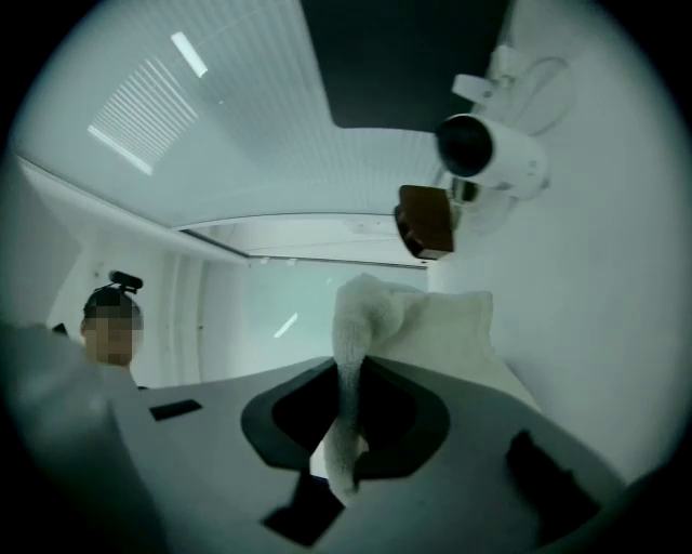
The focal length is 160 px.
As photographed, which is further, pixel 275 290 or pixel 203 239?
pixel 275 290

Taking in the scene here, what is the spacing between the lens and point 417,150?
308 mm

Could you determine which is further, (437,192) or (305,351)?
(305,351)

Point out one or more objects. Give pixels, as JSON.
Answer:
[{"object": "white cloth", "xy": [367, 314]}]

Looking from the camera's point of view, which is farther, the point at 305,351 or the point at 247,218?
the point at 305,351

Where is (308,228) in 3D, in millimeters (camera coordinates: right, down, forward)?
(-468, -567, 1870)

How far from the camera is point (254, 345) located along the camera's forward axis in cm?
164.1

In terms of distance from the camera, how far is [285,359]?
5.205 ft

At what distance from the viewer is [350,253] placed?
178.8cm

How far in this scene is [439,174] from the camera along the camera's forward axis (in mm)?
355

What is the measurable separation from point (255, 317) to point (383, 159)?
1.923 meters

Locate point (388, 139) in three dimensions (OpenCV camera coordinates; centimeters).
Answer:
(9.0, -30.5, 29.3)

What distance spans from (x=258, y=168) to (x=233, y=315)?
6.303 feet

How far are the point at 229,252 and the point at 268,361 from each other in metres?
1.279

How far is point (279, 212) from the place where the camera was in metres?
0.668

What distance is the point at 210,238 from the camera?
4.145ft

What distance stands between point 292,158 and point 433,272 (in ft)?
1.649

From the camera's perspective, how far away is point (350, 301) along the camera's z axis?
109 millimetres
